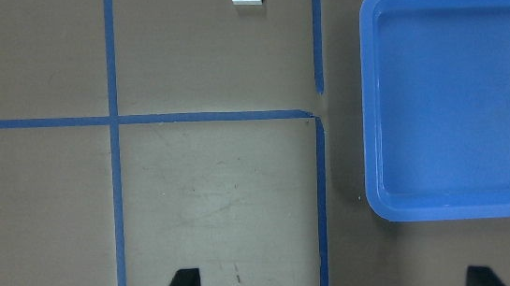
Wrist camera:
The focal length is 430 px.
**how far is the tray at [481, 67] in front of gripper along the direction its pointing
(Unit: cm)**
34.7

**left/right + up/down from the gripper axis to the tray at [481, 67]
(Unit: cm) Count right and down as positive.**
(19.4, -7.7)

